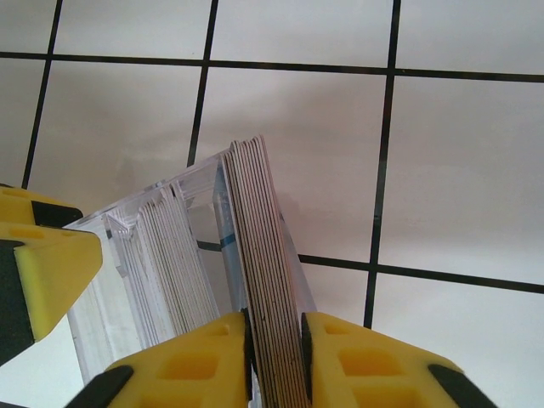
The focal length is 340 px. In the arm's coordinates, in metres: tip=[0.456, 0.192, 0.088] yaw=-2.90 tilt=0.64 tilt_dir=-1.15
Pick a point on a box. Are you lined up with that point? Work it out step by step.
Box: pixel (145, 221)
Spot straight below the gripper: (279, 331)
Offset right in the picture ≈ -0.046 m
Offset up in the picture ≈ 0.033 m
Picture right, in the arm's axes = (cos(yaw), sin(yaw)) = (cos(-2.90), sin(-2.90)) = (-0.971, -0.239)
Picture up, in the arm's axes = (-sin(yaw), cos(yaw)) = (0.239, -0.971)
Move = offset right × picture right + offset up × picture up = -0.046 × (-0.971, -0.239) + 0.033 × (0.239, -0.971) = (0.053, -0.021) m
Target = tip + move = (0.456, 0.192) + (0.053, -0.021) = (0.509, 0.171) m
Length of the move = √(0.053² + (-0.021)²) = 0.057 m
Lined up (within 0.02 m)? 0.057 ≥ 0.02, so no
